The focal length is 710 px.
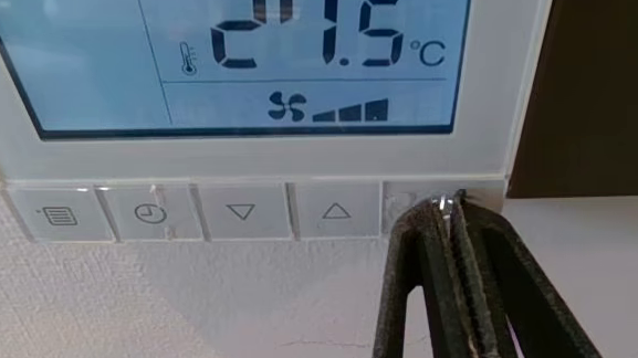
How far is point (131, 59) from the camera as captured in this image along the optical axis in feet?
0.34

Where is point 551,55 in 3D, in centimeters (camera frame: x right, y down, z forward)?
(3.2, -1.7, 10.1)

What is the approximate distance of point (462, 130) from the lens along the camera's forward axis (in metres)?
0.11

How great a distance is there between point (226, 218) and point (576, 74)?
0.06m

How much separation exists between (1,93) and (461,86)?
6.6 centimetres

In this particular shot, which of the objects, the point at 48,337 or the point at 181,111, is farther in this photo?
the point at 48,337

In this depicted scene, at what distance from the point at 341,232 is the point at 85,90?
47 mm

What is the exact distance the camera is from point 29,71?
103 millimetres

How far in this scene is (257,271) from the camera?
16.7 centimetres

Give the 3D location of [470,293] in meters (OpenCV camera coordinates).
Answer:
(0.022, 0.017, 0.102)

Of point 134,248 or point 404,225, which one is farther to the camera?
point 134,248

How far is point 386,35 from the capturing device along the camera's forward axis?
0.327ft

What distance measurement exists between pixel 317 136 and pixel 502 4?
0.112 feet

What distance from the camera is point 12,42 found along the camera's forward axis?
0.328 feet

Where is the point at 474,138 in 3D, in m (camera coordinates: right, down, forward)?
(0.024, -0.006, 0.110)

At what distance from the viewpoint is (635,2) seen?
9.4cm

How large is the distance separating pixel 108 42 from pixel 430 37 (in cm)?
4.4

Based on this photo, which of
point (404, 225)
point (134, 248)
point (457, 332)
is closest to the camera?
point (457, 332)

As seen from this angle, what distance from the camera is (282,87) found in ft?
0.35

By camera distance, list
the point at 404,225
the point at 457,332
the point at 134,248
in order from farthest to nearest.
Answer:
1. the point at 134,248
2. the point at 404,225
3. the point at 457,332

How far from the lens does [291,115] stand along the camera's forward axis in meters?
0.11

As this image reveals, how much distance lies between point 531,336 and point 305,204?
0.137ft
